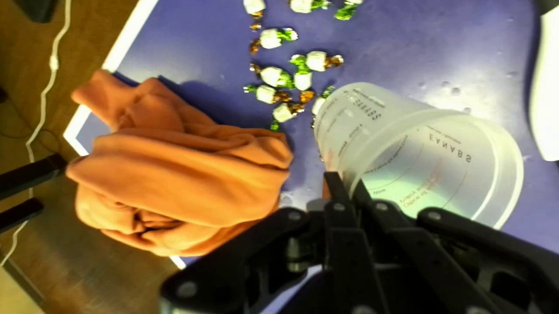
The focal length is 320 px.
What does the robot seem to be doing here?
Handling a plastic cup near wrapped candies

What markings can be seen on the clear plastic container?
Printed lines and lettering

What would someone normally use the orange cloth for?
A cloth like that is normally used for wiping or drying things.

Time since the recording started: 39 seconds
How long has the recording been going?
The recording has been going for 39 seconds.

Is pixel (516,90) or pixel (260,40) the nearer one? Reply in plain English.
Pixel (516,90) and pixel (260,40) differ in depth, and the closer of them is pixel (516,90).

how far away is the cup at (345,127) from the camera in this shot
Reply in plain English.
The camera is separated from the cup at (345,127) by 18.3 centimeters.

